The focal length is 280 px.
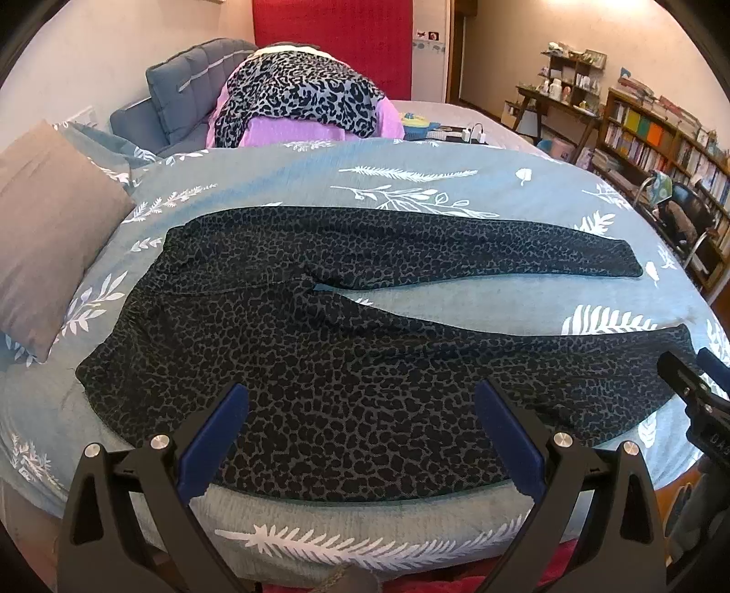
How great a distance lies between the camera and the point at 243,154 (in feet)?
2.009

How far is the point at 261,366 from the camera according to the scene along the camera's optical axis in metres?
0.241

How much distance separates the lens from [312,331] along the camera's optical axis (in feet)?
0.884

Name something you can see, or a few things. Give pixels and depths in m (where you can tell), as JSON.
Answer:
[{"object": "blue-green leaf-print bedspread", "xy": [456, 301], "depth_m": 0.315}, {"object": "brown pillow", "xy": [45, 236]}]

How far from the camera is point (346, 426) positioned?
0.209 metres

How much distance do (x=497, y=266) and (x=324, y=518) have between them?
1.161 ft

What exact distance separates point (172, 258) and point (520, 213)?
0.638m

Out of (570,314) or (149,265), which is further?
(149,265)

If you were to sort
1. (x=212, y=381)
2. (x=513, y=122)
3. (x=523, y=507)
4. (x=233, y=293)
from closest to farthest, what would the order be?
1. (x=523, y=507)
2. (x=212, y=381)
3. (x=233, y=293)
4. (x=513, y=122)

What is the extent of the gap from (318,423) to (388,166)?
22.97 inches

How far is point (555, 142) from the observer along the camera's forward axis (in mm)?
2094

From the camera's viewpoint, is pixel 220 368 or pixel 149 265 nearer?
pixel 220 368

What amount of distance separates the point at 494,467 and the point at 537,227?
41.9 cm

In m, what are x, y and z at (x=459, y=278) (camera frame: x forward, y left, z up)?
(0.340, -0.125, 0.029)

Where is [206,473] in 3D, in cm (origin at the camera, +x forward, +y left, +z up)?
(6.6, 4.9, -5.4)

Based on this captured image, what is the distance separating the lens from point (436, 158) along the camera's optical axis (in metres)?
0.627

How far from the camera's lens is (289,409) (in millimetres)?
215

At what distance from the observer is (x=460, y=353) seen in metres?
0.256
